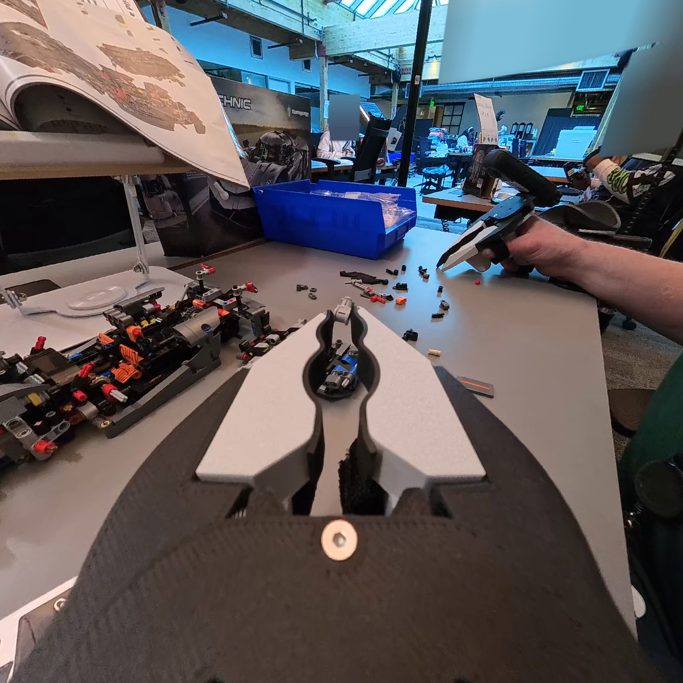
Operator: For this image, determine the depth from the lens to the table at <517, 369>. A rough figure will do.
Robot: I'd say 29 cm.
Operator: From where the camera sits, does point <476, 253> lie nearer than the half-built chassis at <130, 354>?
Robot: no
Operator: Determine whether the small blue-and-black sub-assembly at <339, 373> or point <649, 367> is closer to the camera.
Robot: The small blue-and-black sub-assembly at <339, 373> is closer.
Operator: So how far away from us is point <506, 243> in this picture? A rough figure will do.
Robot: It's about 45 cm away.
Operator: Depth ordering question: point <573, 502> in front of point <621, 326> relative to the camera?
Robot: yes
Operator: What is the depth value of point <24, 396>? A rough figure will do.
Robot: Approximately 18 cm.
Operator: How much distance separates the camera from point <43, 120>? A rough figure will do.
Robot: Estimated at 25 cm.
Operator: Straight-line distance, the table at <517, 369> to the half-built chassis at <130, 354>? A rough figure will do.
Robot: Roughly 36 cm in a straight line.
